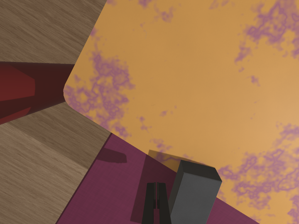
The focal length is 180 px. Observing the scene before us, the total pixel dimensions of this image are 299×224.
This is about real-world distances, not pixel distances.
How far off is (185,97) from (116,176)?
11.2cm

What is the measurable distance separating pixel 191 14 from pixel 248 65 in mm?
67

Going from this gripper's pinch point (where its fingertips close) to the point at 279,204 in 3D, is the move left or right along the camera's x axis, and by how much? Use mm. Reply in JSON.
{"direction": "right", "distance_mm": 131}

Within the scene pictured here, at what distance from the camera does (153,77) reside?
0.163m

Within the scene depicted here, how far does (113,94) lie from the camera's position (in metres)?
0.169

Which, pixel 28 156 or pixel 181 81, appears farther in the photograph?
pixel 28 156

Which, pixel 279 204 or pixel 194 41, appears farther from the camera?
pixel 279 204

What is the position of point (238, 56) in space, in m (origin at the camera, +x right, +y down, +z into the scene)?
(0.077, -0.049, 0.153)

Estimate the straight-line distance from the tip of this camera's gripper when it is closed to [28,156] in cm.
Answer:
100.3

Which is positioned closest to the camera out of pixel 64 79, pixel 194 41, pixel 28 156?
pixel 194 41

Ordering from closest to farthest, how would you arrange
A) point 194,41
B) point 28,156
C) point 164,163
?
point 194,41
point 164,163
point 28,156

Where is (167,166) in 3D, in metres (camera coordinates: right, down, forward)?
(0.019, 0.057, 0.184)

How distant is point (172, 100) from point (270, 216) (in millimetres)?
167

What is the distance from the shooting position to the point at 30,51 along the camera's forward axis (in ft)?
2.571

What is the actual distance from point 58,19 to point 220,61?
2.666 feet

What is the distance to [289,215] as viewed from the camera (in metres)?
0.189

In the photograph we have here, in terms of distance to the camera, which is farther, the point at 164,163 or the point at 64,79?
the point at 64,79

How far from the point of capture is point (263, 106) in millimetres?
163

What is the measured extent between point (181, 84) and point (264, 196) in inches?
5.81

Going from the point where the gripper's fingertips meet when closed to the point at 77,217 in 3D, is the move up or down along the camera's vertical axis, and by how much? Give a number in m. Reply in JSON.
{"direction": "down", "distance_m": 0.057}

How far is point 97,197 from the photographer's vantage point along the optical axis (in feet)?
0.660

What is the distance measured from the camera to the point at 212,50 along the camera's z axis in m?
0.154

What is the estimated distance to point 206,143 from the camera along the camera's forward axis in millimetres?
175

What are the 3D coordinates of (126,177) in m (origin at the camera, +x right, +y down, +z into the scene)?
(-0.025, 0.072, 0.192)

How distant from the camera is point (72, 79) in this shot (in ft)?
0.552

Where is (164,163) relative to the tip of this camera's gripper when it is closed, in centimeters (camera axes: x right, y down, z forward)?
(1.0, -1.5, 2.3)

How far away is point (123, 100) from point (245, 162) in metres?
0.137
